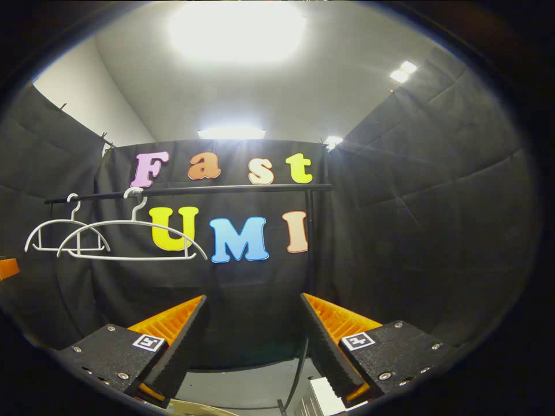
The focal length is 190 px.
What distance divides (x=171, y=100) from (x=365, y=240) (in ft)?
9.482

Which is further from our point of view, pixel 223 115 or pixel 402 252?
pixel 223 115

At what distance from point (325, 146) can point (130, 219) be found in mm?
1551

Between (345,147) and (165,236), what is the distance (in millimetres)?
1263

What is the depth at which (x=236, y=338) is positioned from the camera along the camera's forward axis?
84.5 cm

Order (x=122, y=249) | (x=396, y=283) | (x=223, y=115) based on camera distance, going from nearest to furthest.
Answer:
(x=396, y=283), (x=122, y=249), (x=223, y=115)

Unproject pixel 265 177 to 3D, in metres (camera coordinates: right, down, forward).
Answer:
(-0.077, -0.237, 1.232)

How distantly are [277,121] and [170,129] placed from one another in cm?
186.5

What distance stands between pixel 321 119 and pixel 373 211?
2.576 meters

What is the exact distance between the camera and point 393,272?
2.081 feet

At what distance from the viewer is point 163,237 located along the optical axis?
92.1 centimetres

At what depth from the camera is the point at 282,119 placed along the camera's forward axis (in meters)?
2.755

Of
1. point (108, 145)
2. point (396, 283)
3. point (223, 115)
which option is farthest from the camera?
point (223, 115)

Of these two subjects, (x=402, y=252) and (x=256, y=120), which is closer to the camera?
(x=402, y=252)

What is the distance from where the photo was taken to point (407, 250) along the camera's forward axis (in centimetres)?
59.6

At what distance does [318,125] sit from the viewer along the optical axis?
289.5cm

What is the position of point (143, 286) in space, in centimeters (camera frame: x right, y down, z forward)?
(-76.5, 52.7, 77.6)

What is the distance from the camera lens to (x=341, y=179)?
1081 mm

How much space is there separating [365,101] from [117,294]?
3.755 metres

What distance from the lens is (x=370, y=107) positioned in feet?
7.617

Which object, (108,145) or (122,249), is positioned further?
(108,145)

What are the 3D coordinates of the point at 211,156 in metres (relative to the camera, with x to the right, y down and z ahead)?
(-0.461, -0.423, 1.209)

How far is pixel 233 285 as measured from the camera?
0.952 meters
